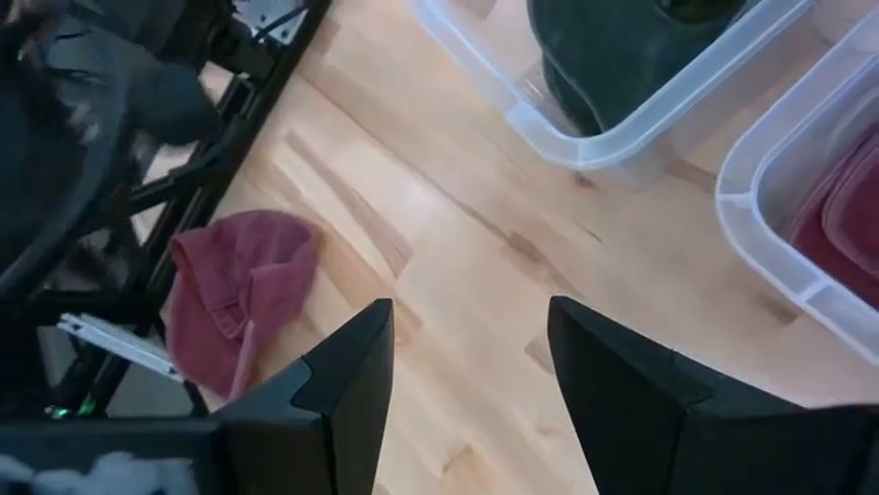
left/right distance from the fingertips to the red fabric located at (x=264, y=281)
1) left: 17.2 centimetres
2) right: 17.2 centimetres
1
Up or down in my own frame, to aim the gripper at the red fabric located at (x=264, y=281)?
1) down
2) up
1
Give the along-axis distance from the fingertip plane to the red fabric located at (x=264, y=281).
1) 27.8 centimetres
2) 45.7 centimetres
1
